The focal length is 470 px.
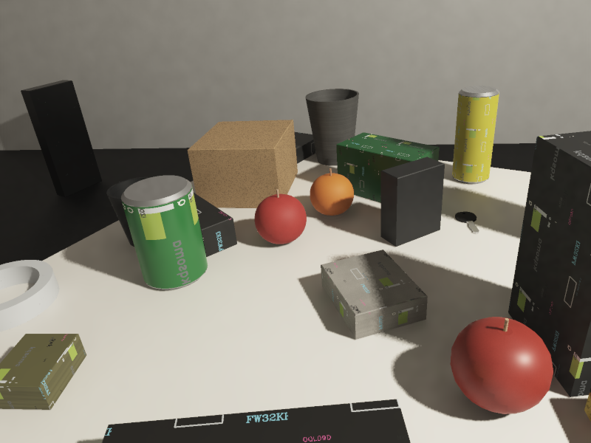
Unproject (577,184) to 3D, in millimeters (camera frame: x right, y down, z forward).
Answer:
(191, -25, 321)

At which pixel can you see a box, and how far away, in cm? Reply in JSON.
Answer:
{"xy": [411, 200], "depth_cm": 54.7}

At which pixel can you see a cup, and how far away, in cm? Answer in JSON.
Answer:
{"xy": [332, 120], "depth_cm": 76.4}

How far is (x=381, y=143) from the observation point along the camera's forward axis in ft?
2.208

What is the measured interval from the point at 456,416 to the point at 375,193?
36.8 cm

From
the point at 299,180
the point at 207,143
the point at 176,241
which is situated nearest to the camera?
the point at 176,241

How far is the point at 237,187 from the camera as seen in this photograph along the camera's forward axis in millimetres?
678

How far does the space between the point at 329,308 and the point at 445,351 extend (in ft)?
0.387

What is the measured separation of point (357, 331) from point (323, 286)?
0.085 meters

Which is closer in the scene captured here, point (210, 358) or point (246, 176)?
point (210, 358)

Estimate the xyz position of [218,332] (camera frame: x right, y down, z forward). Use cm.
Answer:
(-7.4, 10.7, 45.6)

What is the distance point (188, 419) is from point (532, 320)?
290 millimetres

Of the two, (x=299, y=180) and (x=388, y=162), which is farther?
(x=299, y=180)

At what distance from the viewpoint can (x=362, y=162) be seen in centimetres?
66.5

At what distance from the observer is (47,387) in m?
0.384

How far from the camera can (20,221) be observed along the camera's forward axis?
8.442ft

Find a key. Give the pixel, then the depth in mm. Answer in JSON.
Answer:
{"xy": [467, 219], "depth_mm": 603}

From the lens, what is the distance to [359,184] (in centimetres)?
68.6

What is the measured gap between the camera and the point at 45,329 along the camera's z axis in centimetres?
48.1

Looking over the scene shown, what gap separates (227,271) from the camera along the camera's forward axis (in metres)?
0.549
